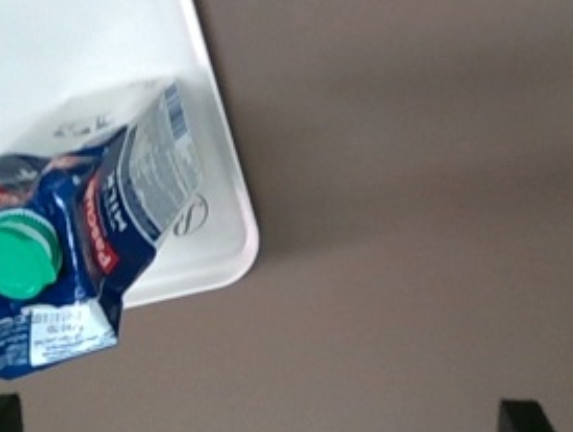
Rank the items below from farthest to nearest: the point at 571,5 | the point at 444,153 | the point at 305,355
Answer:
the point at 305,355, the point at 444,153, the point at 571,5

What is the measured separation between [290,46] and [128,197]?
155mm

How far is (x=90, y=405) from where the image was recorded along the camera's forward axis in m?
0.581

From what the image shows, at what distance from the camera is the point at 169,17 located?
477mm

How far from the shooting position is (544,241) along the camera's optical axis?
515 millimetres

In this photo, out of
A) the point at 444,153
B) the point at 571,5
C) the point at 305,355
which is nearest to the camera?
the point at 571,5

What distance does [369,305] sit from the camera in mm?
539

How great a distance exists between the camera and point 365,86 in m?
0.485

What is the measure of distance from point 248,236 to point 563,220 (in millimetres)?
200

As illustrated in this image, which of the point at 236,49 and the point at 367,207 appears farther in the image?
the point at 367,207

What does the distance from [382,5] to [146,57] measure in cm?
14.6

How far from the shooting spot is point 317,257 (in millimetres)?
529

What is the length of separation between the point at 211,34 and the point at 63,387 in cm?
26.8

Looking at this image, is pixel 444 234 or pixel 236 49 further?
pixel 444 234

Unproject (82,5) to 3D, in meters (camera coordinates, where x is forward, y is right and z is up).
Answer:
(0.478, -0.122, 0.126)

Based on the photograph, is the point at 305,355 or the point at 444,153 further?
the point at 305,355

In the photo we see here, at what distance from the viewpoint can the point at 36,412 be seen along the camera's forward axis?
58.6 cm

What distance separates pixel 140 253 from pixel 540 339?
0.291 metres

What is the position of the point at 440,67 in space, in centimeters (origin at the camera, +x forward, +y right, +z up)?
(47.8, 9.3, 9.0)

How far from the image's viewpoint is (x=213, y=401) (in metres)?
0.573

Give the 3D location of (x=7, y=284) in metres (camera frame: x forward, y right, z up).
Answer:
(0.322, -0.108, -0.026)

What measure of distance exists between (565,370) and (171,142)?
0.305 m

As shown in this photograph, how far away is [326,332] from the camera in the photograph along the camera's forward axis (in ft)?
1.800
